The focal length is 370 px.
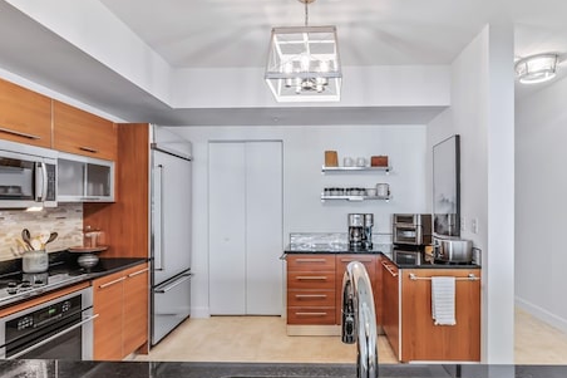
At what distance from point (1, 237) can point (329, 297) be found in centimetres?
278

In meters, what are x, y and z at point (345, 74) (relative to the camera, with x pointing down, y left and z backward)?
(-1.13, -0.63, -3.72)

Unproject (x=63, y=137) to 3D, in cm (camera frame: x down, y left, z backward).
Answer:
(-37, 158, -284)

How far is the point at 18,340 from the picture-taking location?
2.05m

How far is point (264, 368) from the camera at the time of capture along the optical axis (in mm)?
1045

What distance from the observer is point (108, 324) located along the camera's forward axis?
9.42ft

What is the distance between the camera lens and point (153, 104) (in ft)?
12.1

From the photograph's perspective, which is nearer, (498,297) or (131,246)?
(498,297)

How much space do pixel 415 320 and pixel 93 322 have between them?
94.4 inches

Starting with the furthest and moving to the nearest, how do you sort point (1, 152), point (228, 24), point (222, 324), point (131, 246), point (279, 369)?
point (222, 324)
point (131, 246)
point (228, 24)
point (1, 152)
point (279, 369)

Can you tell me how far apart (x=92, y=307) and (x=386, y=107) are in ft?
9.98

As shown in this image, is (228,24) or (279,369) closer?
(279,369)

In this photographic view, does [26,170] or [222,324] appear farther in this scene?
[222,324]

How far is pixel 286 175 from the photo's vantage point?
465 centimetres

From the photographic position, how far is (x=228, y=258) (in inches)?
184

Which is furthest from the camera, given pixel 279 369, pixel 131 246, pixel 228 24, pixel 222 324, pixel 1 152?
pixel 222 324

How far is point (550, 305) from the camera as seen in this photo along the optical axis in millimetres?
3829

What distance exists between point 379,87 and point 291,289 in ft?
7.36

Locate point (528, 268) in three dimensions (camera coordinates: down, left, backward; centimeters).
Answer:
(95, -294, -424)

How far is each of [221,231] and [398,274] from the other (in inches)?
96.2

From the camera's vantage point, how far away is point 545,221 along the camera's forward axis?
3947mm

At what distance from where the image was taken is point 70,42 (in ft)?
7.50

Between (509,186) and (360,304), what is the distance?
2.57m
